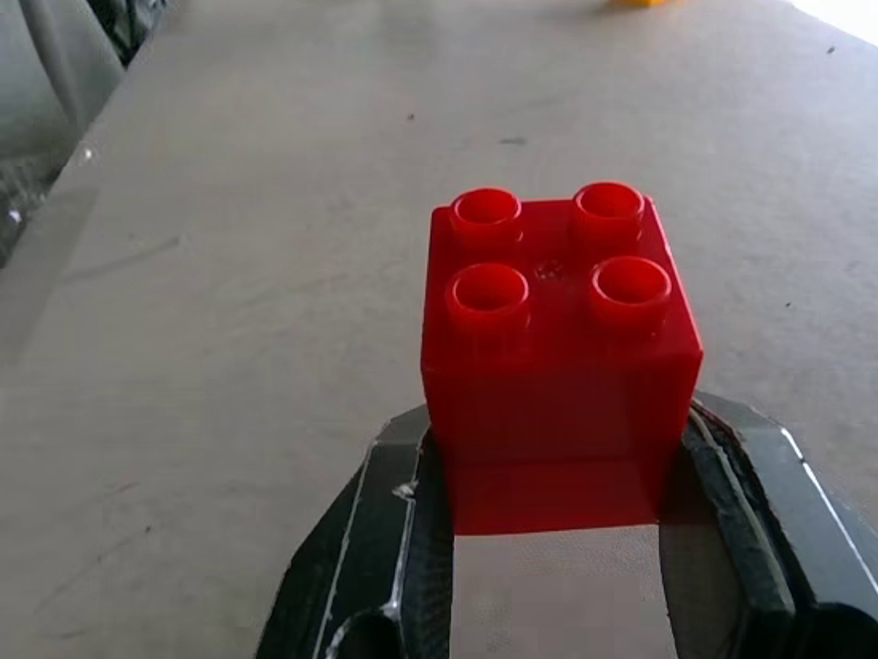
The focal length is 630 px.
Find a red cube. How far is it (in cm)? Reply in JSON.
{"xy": [563, 352], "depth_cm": 7.3}
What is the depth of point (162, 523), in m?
0.136
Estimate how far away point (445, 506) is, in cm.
8.2
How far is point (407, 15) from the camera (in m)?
0.372
